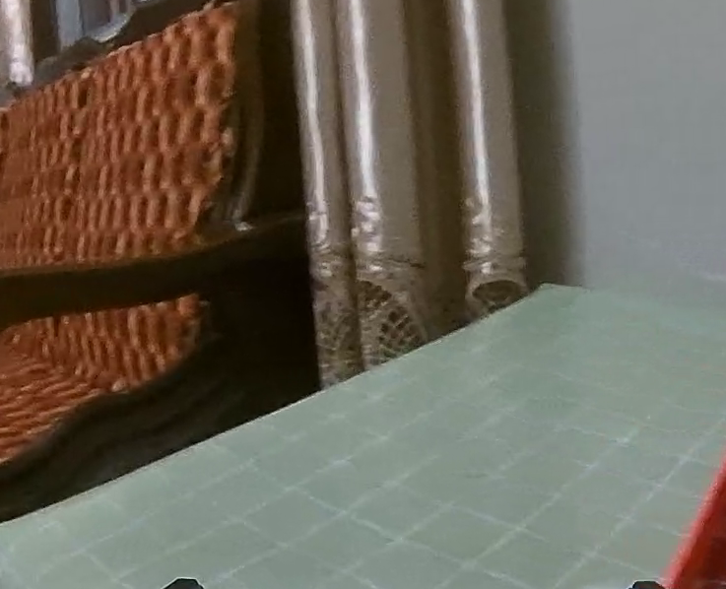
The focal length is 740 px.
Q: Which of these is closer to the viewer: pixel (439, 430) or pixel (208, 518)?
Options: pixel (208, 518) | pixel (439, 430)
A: pixel (208, 518)
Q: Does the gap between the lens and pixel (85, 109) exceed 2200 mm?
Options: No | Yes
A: No
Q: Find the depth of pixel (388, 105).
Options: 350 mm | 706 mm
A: 706 mm
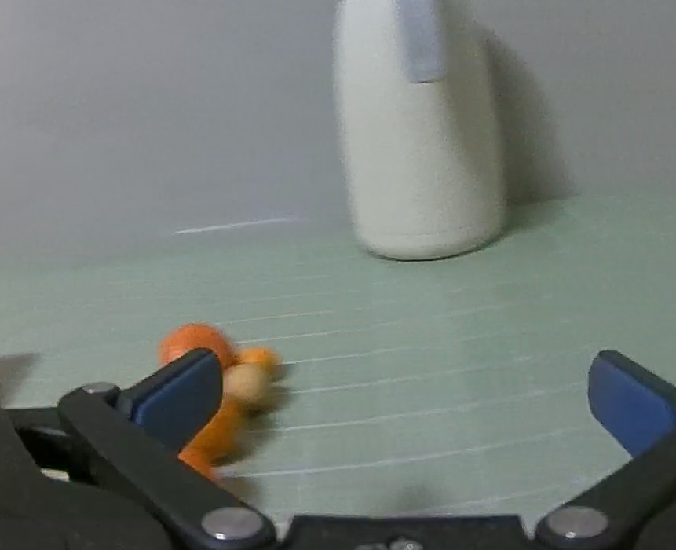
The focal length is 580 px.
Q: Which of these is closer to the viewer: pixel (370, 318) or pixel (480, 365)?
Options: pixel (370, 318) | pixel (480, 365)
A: pixel (480, 365)
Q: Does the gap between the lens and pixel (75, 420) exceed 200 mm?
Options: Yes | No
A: No
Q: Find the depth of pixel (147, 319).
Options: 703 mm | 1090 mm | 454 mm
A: 454 mm
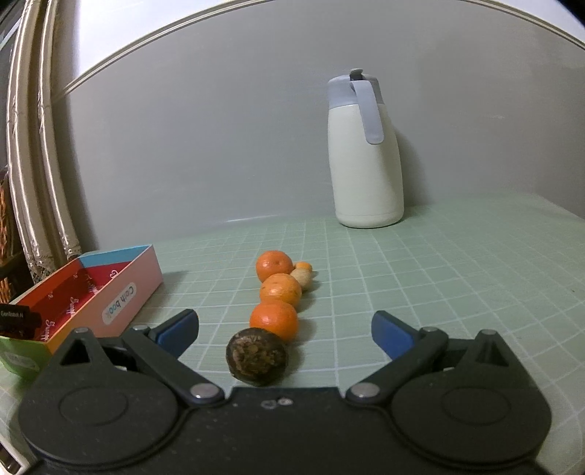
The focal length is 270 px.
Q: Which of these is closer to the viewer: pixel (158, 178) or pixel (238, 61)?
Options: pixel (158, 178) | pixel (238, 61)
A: pixel (238, 61)
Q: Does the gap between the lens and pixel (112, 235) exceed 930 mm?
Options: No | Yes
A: No
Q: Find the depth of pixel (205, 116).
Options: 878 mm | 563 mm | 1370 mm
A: 563 mm
